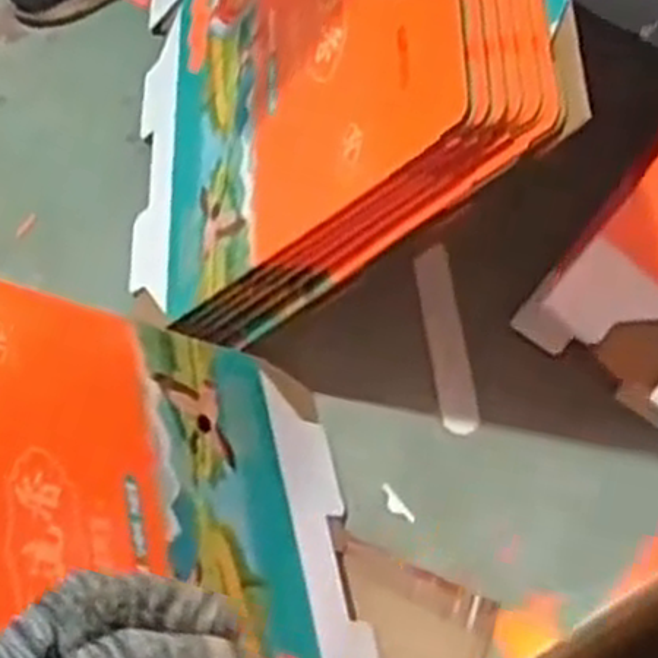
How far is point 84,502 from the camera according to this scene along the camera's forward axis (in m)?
0.62

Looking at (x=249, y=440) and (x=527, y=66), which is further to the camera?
(x=249, y=440)

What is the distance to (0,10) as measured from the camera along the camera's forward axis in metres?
1.01

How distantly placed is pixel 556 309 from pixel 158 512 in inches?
12.41

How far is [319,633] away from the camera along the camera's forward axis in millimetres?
743

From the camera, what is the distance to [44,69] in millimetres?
986

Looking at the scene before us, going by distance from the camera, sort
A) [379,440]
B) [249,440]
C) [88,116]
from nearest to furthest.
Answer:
[249,440] → [379,440] → [88,116]

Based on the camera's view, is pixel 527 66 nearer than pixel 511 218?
Yes

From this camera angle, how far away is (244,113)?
31.22 inches

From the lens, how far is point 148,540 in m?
0.65

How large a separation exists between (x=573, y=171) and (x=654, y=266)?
0.15 m

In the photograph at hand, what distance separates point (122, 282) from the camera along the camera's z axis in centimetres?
90.4

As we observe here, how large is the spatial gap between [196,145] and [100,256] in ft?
0.45

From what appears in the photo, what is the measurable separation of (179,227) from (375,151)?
0.26m

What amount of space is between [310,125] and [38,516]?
0.986 ft

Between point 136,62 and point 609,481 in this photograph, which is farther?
point 136,62

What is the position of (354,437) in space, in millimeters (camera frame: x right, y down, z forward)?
(20, 85, 856)

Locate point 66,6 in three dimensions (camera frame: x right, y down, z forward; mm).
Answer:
(-252, -309, 995)

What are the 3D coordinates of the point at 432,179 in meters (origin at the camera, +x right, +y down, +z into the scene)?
(0.059, -0.086, 0.607)

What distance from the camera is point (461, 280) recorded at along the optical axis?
924mm

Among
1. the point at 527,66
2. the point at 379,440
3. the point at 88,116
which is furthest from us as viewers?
the point at 88,116

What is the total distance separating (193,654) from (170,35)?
29.68 inches

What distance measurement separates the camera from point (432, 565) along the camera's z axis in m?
0.82
